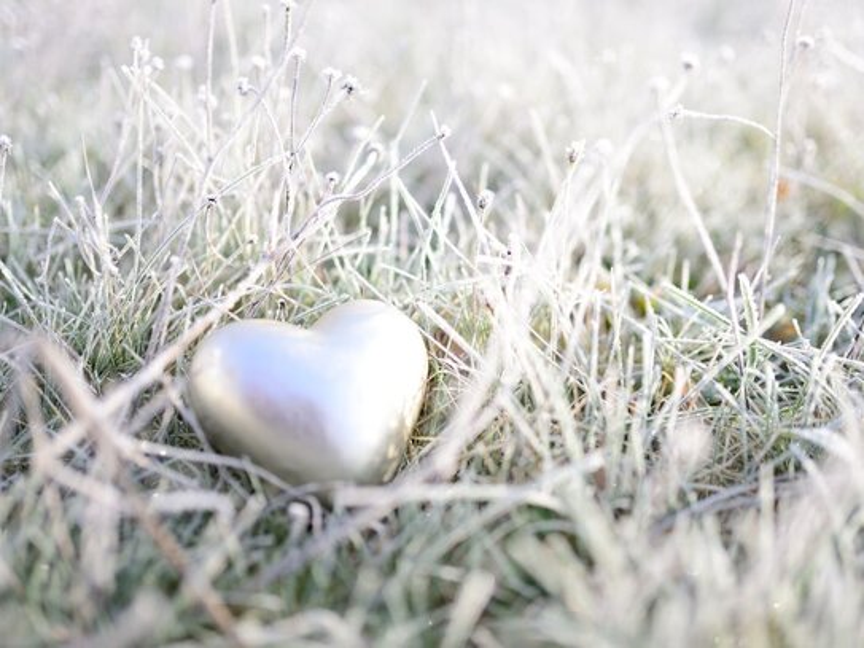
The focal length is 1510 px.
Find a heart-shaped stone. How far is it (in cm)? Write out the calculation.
Position in the image: (314, 392)
Opposite edges: (193, 398), (425, 382)
Size in pixels = sqrt((425 - 193)^2 + (398 - 382)^2) = 233 px
Real size: about 7.0 cm
Depth = focal length * real size / size in pixels = 1510 * 7.0 / 233 = 45.4 cm
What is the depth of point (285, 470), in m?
0.454
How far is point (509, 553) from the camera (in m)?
0.442
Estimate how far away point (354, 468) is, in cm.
45.3
